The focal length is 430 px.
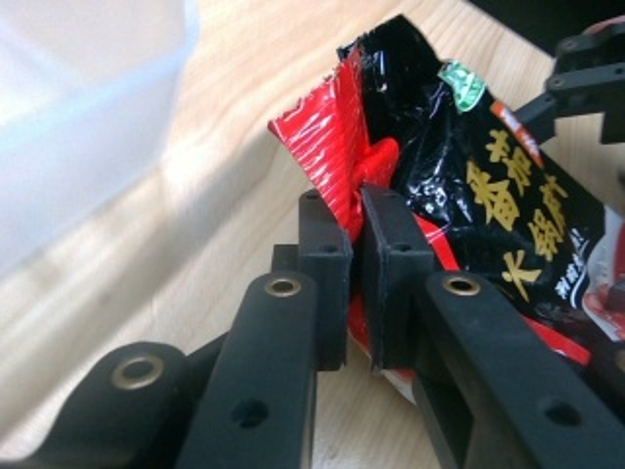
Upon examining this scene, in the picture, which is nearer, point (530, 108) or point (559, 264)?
point (559, 264)

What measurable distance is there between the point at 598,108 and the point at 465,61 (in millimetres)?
116

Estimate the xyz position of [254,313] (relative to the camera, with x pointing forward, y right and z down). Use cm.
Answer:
(6.9, -0.9, 1.3)

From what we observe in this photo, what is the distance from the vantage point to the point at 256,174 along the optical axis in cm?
16.5

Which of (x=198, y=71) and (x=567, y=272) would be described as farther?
(x=198, y=71)

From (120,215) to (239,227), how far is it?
38 millimetres

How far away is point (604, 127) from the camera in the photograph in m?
0.205

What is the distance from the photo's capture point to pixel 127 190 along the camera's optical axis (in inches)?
5.61

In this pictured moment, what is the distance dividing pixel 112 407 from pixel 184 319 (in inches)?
2.85

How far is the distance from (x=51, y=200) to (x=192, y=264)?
0.043 meters

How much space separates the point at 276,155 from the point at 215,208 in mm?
39

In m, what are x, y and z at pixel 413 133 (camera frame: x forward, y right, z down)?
(0.132, 0.032, -0.032)

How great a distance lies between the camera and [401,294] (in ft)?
0.270

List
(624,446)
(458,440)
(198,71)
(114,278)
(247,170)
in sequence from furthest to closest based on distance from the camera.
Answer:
(198,71), (247,170), (114,278), (458,440), (624,446)

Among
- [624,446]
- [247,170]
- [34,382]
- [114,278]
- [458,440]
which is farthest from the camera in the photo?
[247,170]

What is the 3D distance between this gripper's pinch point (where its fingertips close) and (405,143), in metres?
0.039

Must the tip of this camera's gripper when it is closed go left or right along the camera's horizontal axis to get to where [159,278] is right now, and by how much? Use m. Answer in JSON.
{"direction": "left", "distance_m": 0.053}

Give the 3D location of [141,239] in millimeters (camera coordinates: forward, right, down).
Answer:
(134, -54, 2)

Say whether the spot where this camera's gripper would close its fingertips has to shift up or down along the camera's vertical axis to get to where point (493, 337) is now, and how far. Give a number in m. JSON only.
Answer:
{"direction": "down", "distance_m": 0.020}

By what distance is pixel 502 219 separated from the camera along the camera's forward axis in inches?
4.97

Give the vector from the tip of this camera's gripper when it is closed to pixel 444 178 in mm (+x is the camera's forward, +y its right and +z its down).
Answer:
(15, 32, -12)

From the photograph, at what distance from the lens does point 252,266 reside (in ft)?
0.465

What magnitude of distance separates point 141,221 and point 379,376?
0.299ft

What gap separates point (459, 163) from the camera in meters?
0.129

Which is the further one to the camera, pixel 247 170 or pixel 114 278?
pixel 247 170

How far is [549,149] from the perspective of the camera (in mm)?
261

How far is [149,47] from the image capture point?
0.185 meters
